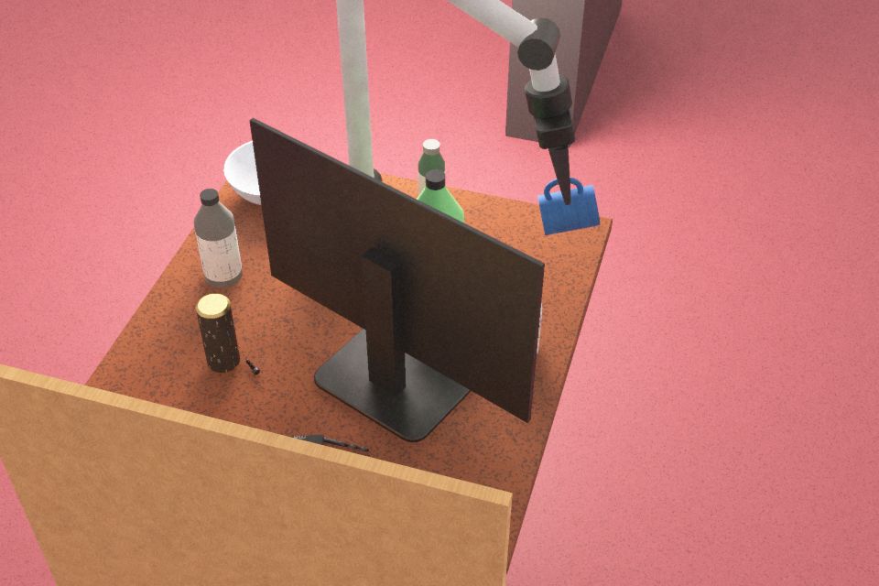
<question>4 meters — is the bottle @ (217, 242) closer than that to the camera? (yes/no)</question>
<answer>yes</answer>
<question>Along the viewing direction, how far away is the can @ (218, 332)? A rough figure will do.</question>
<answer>1.8 meters</answer>
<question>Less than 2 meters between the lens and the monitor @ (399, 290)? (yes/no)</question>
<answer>yes</answer>
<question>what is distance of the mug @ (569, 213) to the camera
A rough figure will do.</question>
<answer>1.9 meters</answer>
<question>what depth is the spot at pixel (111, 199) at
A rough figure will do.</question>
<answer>3.2 meters</answer>
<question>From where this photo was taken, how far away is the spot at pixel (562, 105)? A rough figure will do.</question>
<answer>1.8 meters</answer>
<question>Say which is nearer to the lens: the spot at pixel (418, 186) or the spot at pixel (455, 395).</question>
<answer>the spot at pixel (455, 395)</answer>
